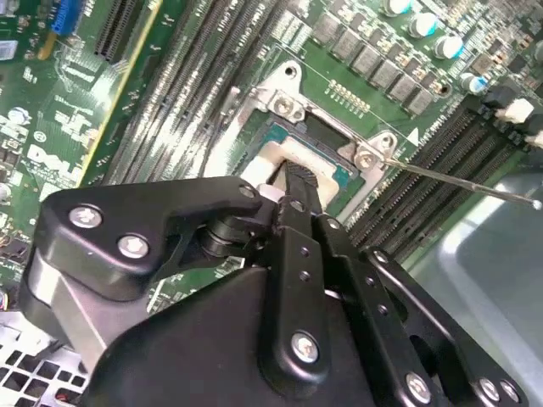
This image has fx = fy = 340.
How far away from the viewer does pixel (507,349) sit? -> 5.2 in
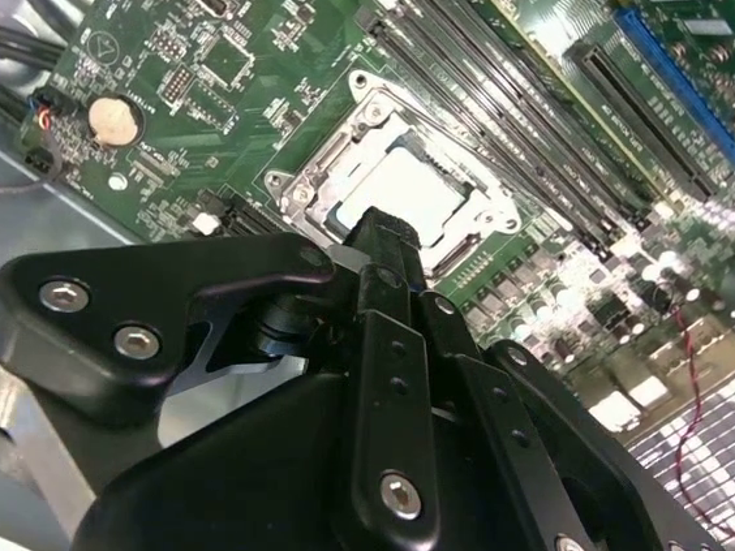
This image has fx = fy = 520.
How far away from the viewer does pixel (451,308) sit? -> 5.2 in
